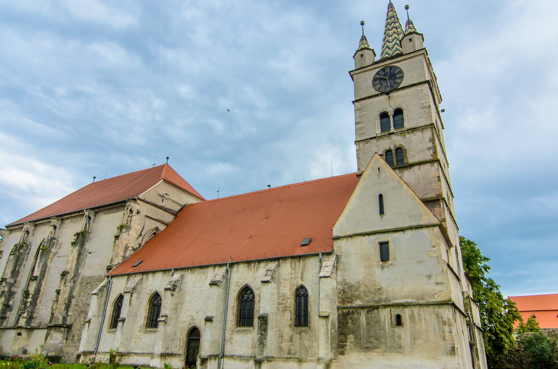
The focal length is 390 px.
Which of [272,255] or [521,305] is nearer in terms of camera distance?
[272,255]

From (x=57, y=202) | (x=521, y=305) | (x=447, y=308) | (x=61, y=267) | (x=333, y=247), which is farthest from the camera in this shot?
(x=521, y=305)

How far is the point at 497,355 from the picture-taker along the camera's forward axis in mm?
26068

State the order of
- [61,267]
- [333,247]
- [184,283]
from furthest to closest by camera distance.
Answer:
[61,267]
[184,283]
[333,247]

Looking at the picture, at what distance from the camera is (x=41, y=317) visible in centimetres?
2518

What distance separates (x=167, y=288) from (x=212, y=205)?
881 cm

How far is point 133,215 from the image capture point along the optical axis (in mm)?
25258

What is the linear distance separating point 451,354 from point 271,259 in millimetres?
8297

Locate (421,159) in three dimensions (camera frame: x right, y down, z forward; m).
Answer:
(7.27, -1.29, 19.64)

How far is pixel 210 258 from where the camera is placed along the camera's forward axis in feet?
66.9

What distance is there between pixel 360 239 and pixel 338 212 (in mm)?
3752

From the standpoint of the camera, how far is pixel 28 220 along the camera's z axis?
30.8 metres

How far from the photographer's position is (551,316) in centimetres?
5333

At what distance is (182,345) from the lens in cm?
1874

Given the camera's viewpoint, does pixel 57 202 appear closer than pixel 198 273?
No

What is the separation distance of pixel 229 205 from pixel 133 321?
30.3ft

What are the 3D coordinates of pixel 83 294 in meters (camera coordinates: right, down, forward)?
(-12.05, 6.80, 23.94)

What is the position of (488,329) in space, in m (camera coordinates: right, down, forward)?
(13.83, 9.58, 25.51)

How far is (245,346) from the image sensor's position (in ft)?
56.3

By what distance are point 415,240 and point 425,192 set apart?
434cm

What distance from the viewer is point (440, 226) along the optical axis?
1520cm

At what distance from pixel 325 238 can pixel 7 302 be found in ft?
78.6

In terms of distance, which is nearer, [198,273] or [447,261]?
[447,261]
